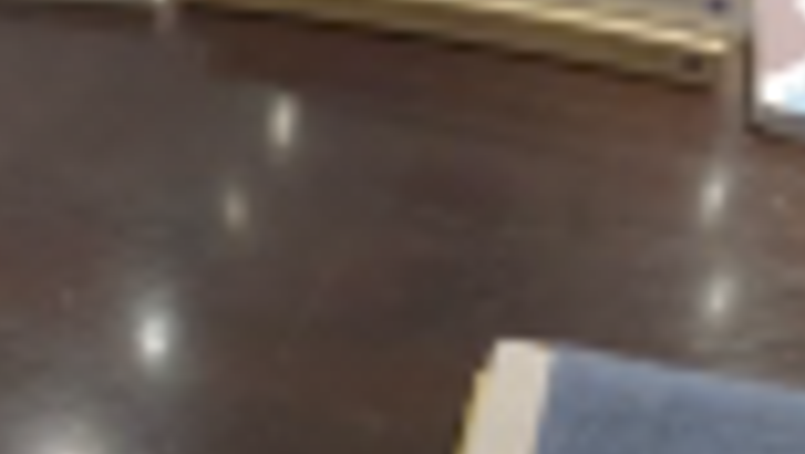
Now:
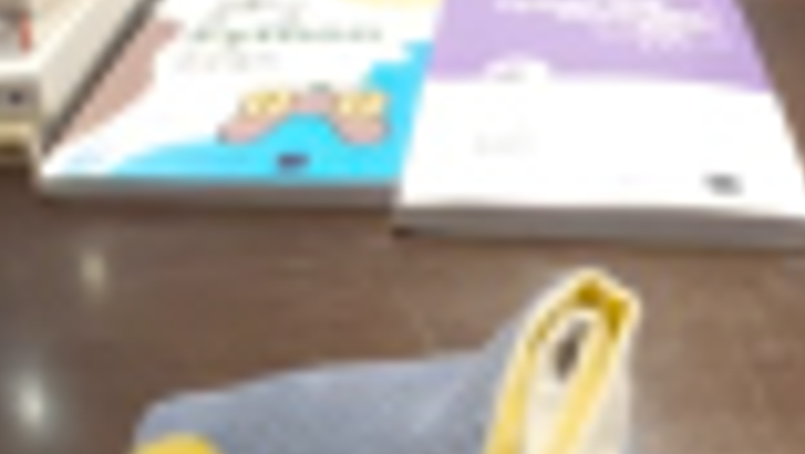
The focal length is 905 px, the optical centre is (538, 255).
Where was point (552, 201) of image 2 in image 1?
out of view
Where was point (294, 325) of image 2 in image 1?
out of view
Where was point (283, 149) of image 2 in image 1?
out of view
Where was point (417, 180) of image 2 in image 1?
out of view
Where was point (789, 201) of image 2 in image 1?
out of view
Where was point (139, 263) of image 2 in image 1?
out of view
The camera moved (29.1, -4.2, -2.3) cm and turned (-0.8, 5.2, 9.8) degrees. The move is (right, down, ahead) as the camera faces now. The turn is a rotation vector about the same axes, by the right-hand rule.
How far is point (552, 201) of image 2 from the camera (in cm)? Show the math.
In image 1: out of view, so can't triangulate
Depth by eye ≈ 38.8 cm
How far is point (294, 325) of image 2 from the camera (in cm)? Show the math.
In image 1: out of view, so can't triangulate
Depth by eye ≈ 34.7 cm
